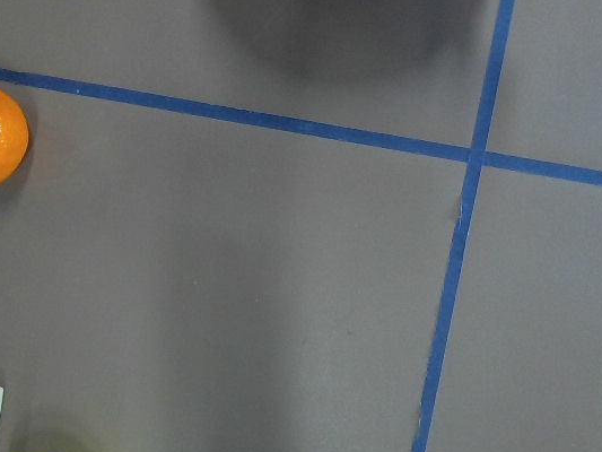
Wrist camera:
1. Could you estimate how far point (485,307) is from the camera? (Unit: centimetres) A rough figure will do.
37 cm
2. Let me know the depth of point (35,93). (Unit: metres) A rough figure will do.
0.37 m
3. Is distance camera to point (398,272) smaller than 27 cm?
Nope
